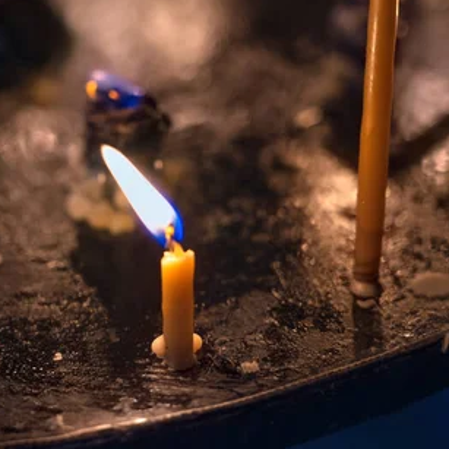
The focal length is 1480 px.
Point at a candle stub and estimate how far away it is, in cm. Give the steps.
Location: (177, 310)
Edge pixels: (177, 243), (177, 369)
Apparent span = 369 − 243 = 126 px
Real span ≈ 3.0 cm
Distance from the camera = focal length × real span / apparent span = 1480 × 3.0 / 126 = 35.2 cm
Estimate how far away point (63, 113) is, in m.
0.489
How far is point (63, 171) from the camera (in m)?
0.456
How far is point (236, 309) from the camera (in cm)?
38.5
